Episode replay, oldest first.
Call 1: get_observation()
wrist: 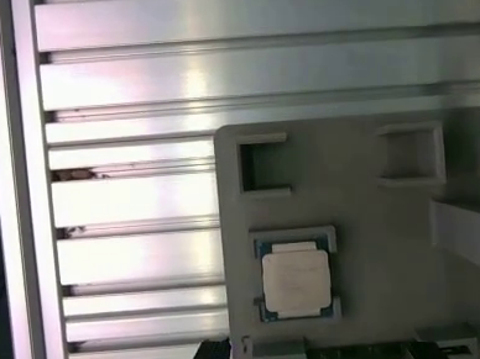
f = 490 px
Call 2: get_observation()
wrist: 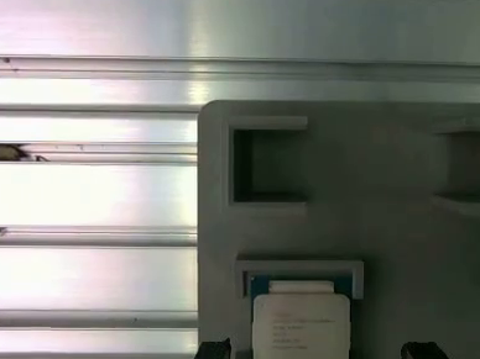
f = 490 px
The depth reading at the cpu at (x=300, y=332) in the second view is 21.4 centimeters.
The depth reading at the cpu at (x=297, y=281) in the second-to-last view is 31.3 centimeters.
